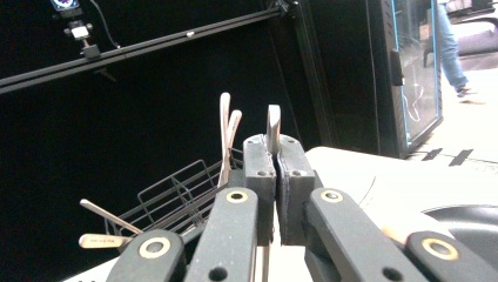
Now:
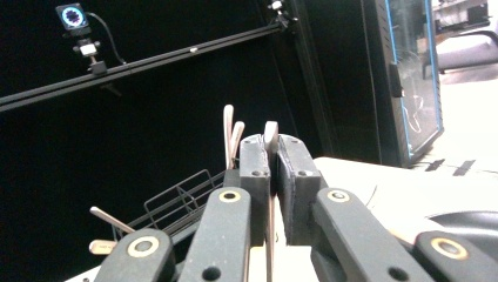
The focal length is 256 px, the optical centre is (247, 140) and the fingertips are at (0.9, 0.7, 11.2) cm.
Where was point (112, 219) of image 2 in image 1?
[103, 211]
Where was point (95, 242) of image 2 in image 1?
[85, 236]
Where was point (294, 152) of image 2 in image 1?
[289, 152]
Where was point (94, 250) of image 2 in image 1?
[84, 245]
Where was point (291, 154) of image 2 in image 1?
[287, 154]
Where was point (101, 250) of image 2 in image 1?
[92, 244]
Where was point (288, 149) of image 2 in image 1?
[284, 149]
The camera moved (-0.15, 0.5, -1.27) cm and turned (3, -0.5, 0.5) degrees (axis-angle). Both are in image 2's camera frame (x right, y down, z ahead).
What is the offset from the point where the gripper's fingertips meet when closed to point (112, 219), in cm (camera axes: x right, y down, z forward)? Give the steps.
In image 1: (103, 211)
Lens distortion: small
Without the rotation = (103, 211) rotated by (-3, 0.5, -0.5) degrees = (104, 227)
Disparity in x = 104 - 112 = -8 px, too small to triangulate
Depth ~ 30.2 cm
Right of the camera ~ -16.2 cm
Down from the camera ~ 9.4 cm
Offset = (right, down, depth) - fingertips = (-16.2, 9.4, 30.2) - (0.9, 0.7, 11.2) = (-17.1, 8.7, 19.0) cm
Between the fingers? no
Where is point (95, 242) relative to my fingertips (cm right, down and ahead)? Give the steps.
In image 1: (85, 236)
Lens distortion: small
Without the rotation = (85, 236) rotated by (-3, 0.5, -0.5) degrees = (86, 252)
Disparity in y = 252 - 242 = 10 px
Pixels from centre = 252 - 140 = 112 px
Depth = (focal length * move down - pixels from centre * move ahead) / disparity = (256 * 0.5 - 112 * (-1.27)) / 10 = (128 - (-142.24)) / 10 = 270.24 / 10 = 27.0 cm
Right of the camera ~ -16.2 cm
Down from the camera ~ 10.9 cm
Offset = (right, down, depth) - fingertips = (-16.2, 10.9, 27.0) - (0.9, 0.7, 11.2) = (-17.1, 10.2, 15.8) cm
Between the fingers? no
